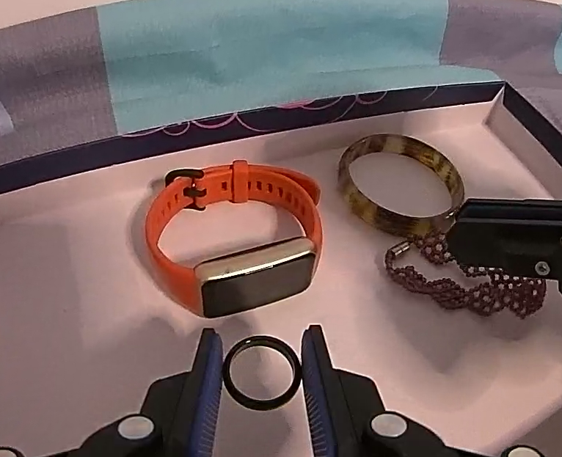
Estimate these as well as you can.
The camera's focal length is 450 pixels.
nearest to cam (the spot at pixel (458, 179)|the spot at pixel (351, 269)) = the spot at pixel (351, 269)
the spot at pixel (64, 166) compared to the spot at pixel (493, 391), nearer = the spot at pixel (493, 391)
dist the spot at pixel (493, 391) to the spot at pixel (365, 243) = 8.1 cm
the spot at pixel (365, 243) z distance from camera = 18.9 cm
farther of the spot at pixel (345, 142) and the spot at pixel (178, 83) = the spot at pixel (178, 83)
distance the spot at pixel (351, 269) to the spot at pixel (345, 142) = 7.3 cm
